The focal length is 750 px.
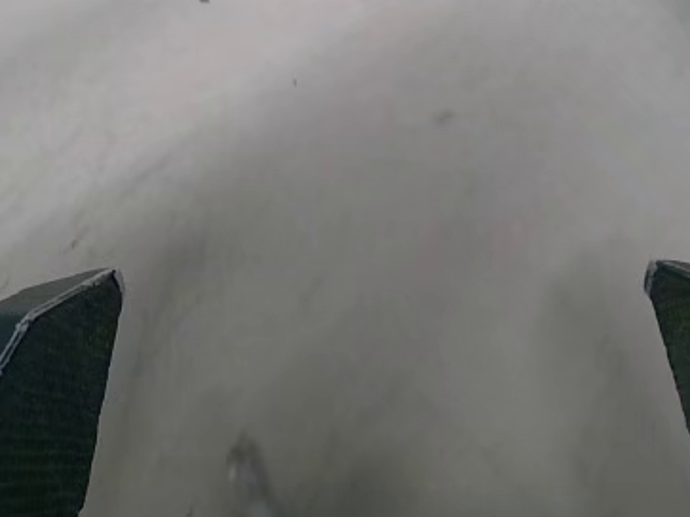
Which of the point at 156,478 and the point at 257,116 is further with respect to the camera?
the point at 257,116

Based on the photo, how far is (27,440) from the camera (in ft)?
0.230

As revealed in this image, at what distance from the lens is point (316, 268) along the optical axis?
0.439 ft

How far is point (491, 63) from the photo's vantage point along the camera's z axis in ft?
0.554

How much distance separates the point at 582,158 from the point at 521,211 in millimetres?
20

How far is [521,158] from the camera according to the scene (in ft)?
0.490

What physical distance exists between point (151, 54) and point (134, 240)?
0.060m

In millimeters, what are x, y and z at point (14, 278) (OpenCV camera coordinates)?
(-61, 4, 135)

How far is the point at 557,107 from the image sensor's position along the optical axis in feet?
0.520

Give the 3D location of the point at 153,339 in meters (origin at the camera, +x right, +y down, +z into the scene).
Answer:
(-0.032, 0.013, 0.126)

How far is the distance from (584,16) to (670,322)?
10.5 cm

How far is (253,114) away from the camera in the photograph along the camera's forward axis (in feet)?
0.531

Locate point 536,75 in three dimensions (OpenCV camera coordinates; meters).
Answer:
(0.042, -0.041, 0.166)

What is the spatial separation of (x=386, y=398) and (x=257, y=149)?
0.063m

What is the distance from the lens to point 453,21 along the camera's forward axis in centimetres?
18.0

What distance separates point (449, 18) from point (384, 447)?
11.3cm

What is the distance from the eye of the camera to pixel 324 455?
0.366 ft

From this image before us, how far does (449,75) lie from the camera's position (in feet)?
0.549

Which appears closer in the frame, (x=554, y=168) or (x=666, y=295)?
(x=666, y=295)

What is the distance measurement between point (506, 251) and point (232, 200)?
0.173 ft
